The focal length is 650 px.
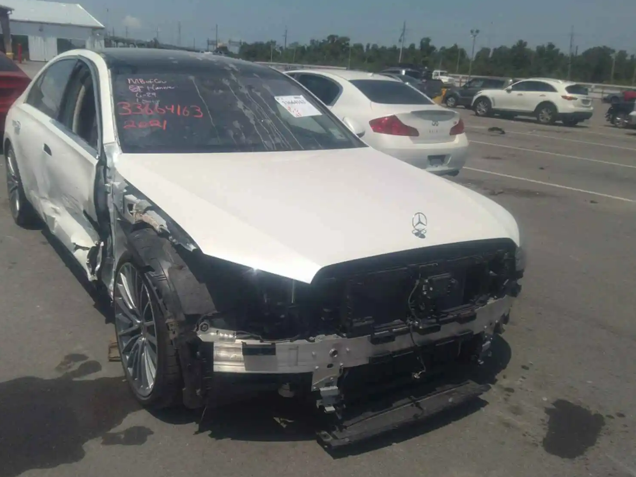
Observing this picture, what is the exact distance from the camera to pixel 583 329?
477cm

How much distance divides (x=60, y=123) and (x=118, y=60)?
2.21 ft

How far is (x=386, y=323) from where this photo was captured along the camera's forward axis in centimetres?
302

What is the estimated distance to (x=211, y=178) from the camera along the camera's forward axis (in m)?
3.52

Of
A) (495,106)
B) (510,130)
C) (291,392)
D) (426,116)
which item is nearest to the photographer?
(291,392)

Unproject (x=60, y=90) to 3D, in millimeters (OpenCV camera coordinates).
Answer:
(-1982, -1137, 4980)

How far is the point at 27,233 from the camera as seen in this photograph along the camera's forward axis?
620 cm

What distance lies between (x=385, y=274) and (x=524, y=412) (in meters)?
1.37

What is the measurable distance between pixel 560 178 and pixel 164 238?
31.4ft

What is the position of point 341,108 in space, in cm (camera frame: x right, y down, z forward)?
(32, -180, 901)

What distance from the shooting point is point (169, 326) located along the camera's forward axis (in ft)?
9.58

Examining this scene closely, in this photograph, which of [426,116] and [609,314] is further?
[426,116]

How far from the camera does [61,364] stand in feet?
12.5

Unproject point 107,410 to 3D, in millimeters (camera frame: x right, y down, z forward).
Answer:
(-1121, 918, 3391)

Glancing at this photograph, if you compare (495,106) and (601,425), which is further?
(495,106)

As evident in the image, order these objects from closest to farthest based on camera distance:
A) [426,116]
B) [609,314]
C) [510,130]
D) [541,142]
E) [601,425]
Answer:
[601,425] → [609,314] → [426,116] → [541,142] → [510,130]

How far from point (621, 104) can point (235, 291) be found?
24318mm

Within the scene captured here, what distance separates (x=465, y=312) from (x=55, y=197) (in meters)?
3.17

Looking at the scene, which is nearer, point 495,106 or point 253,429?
point 253,429

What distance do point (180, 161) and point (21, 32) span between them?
2548 inches

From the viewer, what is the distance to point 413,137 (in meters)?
8.36

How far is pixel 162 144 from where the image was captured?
395 centimetres

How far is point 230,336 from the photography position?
9.27 feet
